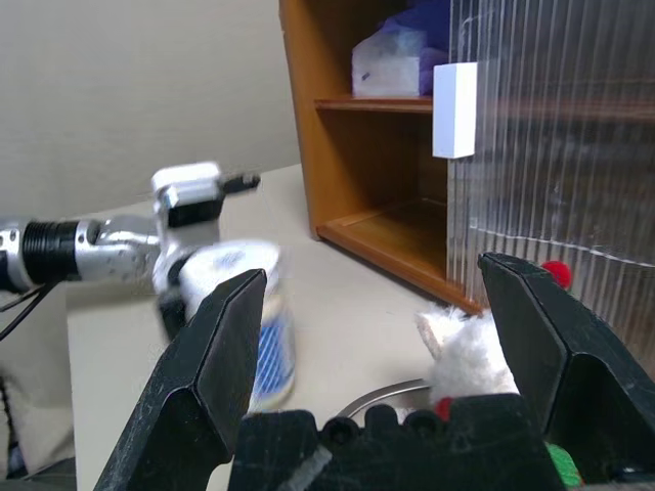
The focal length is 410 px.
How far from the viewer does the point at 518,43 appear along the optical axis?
0.227 m

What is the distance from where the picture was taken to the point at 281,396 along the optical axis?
240 millimetres

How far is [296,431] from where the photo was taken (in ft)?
0.198

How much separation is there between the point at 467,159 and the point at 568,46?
0.266 ft

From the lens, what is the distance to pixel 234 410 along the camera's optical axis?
0.079m

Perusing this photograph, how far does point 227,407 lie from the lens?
7.6 centimetres

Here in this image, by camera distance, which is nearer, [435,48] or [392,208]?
[435,48]

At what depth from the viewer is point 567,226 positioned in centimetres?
22.8

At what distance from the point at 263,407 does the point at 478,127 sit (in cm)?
21.4

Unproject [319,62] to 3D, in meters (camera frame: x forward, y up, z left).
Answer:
(0.412, 0.187, 0.004)

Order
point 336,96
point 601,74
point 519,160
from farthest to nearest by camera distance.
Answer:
point 336,96 > point 519,160 > point 601,74

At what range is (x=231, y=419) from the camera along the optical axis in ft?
0.251

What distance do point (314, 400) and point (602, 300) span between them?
0.172 metres

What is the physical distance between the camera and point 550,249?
0.783 ft

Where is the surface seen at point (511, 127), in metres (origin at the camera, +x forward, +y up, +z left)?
(0.243, 0.072, -0.113)

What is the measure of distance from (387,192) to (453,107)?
274 mm

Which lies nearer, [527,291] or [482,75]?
[527,291]

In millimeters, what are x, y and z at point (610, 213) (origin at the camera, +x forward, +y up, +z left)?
(208, 17, -149)

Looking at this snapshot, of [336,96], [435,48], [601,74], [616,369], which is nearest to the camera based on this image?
[616,369]

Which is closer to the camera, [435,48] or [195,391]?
[195,391]

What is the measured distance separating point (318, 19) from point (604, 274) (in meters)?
0.340

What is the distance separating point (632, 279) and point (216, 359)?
0.223 m

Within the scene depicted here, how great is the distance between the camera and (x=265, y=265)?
22.4 cm
